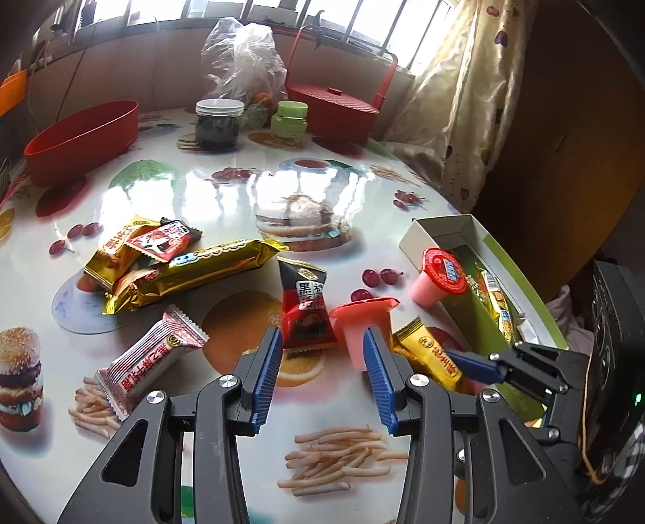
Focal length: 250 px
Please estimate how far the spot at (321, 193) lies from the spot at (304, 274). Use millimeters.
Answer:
150
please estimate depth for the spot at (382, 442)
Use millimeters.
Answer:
125
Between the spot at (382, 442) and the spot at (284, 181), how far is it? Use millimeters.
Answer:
272
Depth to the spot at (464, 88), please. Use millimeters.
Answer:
496
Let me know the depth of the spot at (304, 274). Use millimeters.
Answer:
160
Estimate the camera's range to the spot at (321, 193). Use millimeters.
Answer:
278
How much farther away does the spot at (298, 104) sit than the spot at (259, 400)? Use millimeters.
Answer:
259
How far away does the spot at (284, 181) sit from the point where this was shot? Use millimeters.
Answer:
275
